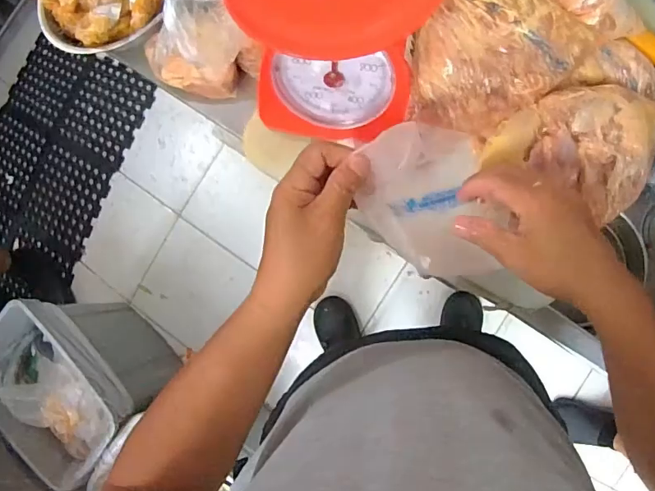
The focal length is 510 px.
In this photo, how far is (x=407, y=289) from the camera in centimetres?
134.6

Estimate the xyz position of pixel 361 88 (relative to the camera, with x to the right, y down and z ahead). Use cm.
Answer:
(2.8, -13.7, 42.8)

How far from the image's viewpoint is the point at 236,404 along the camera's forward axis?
1.129 feet

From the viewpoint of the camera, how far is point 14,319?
0.98 m

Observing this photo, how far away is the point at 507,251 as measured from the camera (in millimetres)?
339

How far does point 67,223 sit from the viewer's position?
4.690 ft

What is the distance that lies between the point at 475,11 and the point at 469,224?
184mm

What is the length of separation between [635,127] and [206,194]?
1.18 meters

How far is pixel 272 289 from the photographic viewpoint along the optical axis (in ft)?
1.14

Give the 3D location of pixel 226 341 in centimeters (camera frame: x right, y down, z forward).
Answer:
(-7.1, 6.6, 34.4)

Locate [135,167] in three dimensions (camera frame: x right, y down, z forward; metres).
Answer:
(-0.575, -0.230, 1.425)

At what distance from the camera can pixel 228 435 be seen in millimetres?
350

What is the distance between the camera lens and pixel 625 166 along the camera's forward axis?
15.12 inches

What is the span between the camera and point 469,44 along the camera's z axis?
0.39m
